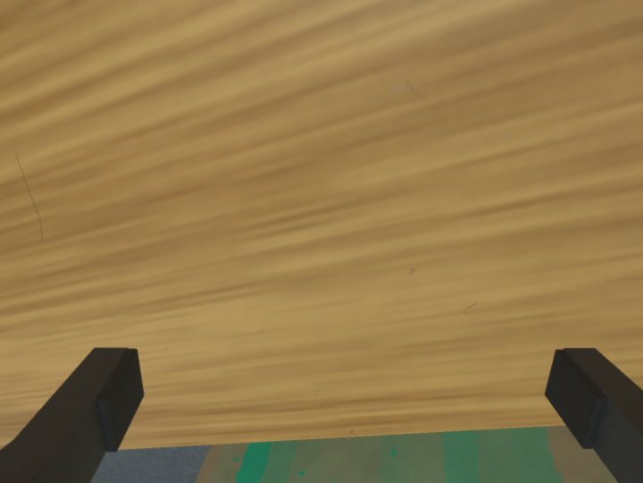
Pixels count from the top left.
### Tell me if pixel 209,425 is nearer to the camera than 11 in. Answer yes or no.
yes

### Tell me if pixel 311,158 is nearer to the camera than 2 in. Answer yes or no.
no

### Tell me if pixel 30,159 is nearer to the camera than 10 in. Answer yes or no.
yes

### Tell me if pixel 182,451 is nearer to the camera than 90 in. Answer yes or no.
yes

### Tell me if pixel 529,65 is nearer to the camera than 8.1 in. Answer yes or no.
yes

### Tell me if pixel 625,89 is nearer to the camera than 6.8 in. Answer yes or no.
yes

